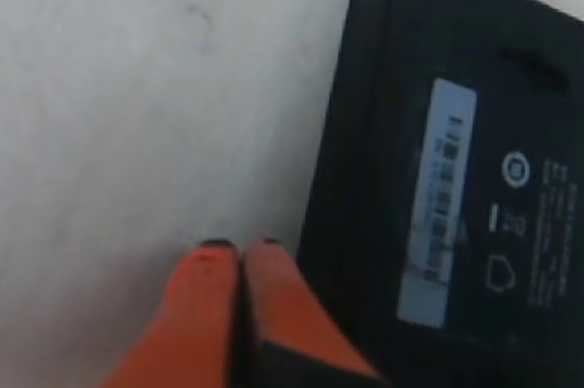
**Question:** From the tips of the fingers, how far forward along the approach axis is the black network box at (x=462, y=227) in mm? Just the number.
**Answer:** 5

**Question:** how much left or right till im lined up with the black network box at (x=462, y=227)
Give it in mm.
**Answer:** right 36

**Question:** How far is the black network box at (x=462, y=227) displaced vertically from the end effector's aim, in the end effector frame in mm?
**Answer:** up 9

